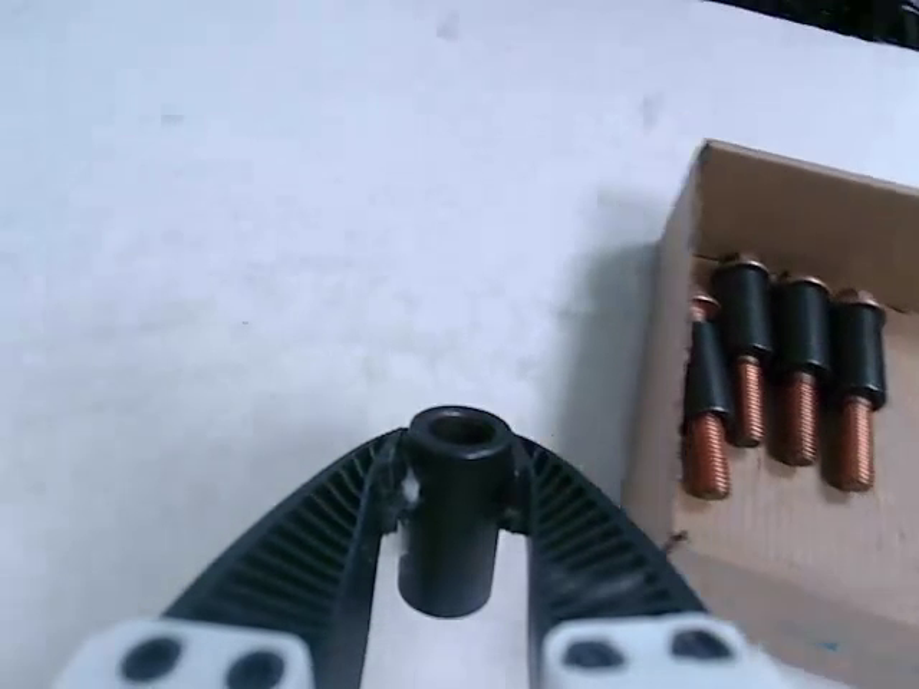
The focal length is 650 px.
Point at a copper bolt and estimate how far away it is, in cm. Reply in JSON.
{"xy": [801, 395], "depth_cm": 21.5}
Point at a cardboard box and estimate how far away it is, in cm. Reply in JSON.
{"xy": [812, 566], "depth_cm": 19.4}
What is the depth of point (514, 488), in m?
0.123
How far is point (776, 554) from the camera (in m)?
0.195
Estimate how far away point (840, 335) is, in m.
0.225
